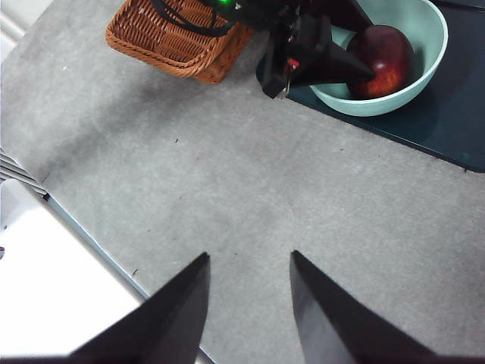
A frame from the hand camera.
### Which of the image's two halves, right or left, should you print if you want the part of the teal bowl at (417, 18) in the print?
right

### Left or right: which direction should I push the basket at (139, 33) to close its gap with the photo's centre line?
right

